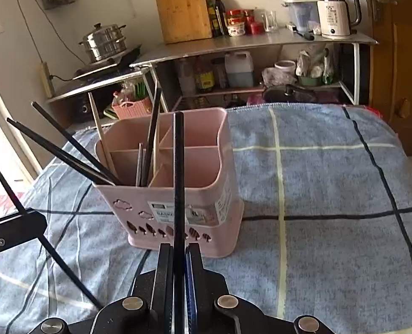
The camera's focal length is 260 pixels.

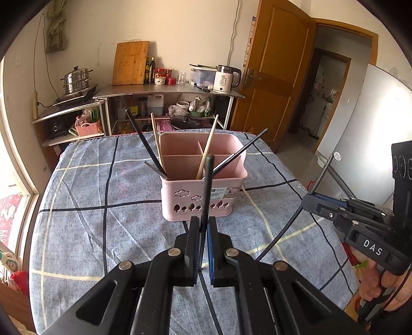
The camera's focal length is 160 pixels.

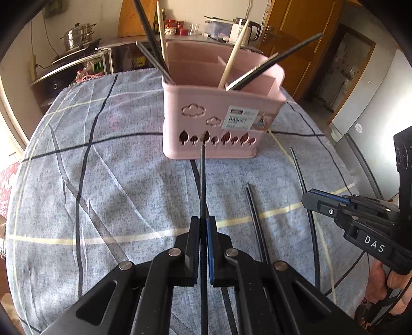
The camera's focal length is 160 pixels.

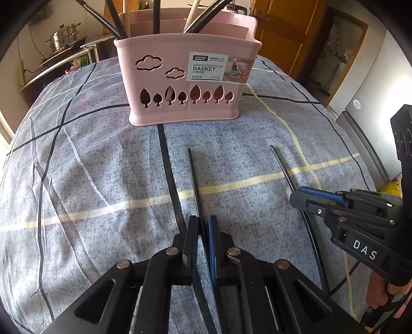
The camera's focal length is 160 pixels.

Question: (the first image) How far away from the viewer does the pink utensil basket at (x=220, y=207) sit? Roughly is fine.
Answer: 0.26 m

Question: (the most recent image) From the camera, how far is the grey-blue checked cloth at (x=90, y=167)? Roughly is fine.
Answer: 0.14 m

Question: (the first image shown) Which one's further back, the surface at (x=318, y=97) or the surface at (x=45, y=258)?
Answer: The surface at (x=318, y=97)

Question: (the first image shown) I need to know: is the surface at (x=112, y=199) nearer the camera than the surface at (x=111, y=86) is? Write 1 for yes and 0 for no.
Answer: 1

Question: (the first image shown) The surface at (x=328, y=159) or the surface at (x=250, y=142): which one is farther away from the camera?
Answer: The surface at (x=250, y=142)

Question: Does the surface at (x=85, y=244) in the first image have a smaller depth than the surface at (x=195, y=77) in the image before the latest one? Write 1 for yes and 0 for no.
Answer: 0

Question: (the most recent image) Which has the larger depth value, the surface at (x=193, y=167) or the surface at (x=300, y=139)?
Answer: The surface at (x=300, y=139)

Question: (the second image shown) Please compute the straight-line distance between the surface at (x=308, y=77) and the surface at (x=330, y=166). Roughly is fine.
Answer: 2.55 m

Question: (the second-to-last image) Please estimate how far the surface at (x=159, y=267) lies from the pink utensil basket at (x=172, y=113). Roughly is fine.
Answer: 0.15 m

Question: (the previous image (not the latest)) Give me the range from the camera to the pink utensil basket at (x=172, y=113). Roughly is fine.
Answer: 0.16 m

